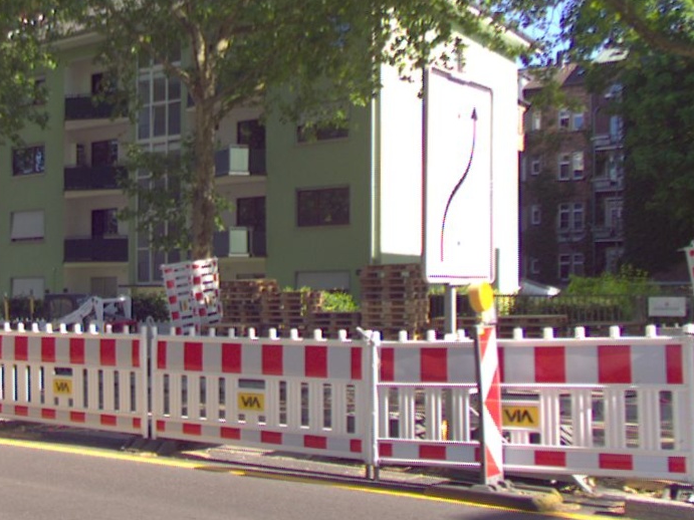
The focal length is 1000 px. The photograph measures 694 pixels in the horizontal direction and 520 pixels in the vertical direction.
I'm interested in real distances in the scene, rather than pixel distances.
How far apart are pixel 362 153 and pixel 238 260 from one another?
5599 mm

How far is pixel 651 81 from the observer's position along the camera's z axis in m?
65.0

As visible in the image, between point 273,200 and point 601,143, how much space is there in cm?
5228

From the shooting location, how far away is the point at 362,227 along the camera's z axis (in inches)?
1319

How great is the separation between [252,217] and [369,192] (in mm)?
6314

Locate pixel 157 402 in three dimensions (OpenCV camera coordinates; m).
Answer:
(-3.79, 2.80, 20.05)

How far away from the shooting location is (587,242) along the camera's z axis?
84076 millimetres

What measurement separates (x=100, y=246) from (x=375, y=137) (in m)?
11.7

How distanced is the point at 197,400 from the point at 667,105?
4882 cm

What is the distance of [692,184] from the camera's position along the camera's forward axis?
206ft

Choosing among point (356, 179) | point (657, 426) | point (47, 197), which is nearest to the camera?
point (657, 426)

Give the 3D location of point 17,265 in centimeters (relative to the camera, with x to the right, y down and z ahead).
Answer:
(-1371, 18, 4058)

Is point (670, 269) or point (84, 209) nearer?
point (84, 209)

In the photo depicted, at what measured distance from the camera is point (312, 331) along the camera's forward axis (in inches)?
913

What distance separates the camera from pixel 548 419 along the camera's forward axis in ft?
60.3

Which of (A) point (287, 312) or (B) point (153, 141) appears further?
(B) point (153, 141)

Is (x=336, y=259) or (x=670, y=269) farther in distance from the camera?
(x=670, y=269)

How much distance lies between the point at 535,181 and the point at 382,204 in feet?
178

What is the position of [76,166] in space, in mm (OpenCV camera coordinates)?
(-10893, -3780, 39919)

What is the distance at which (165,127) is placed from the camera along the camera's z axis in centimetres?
3733

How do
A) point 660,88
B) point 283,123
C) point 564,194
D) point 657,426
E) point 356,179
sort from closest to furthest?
point 657,426
point 283,123
point 356,179
point 660,88
point 564,194

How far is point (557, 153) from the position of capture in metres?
85.3

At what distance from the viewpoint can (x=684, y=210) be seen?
64905 millimetres
